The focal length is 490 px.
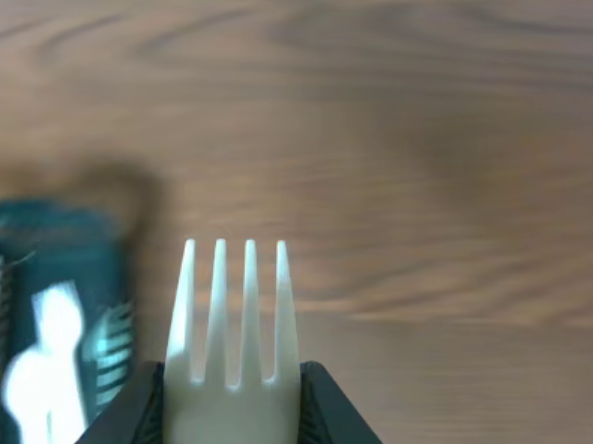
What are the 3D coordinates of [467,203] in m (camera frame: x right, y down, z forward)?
(0.136, -0.015, 0.415)

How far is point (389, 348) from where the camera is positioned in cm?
38.7

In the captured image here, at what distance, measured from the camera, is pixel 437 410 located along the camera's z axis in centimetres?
37.7

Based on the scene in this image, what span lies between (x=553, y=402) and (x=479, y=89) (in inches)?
9.97

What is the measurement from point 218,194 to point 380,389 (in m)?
0.202

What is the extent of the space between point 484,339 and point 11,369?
37.1 cm

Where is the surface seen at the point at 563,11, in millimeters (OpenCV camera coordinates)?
(229, -184, 456)

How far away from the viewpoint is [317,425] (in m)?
0.078

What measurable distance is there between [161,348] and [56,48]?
308mm

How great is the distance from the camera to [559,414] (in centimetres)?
37.8

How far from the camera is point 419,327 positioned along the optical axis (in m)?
0.391

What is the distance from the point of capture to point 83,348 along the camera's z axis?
373mm

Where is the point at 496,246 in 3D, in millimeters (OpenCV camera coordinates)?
(154, 19, 407)

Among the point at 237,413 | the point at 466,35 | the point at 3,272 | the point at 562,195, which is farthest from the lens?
the point at 466,35

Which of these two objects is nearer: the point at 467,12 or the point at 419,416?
the point at 419,416

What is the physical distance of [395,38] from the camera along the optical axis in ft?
1.476

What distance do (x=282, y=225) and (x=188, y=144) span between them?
0.368ft

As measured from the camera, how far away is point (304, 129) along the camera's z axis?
429mm

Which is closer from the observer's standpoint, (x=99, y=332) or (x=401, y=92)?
(x=99, y=332)

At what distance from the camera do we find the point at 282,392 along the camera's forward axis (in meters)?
0.092

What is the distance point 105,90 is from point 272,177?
0.592 feet

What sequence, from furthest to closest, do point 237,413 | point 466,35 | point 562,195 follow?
point 466,35
point 562,195
point 237,413

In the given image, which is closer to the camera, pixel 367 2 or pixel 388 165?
pixel 388 165
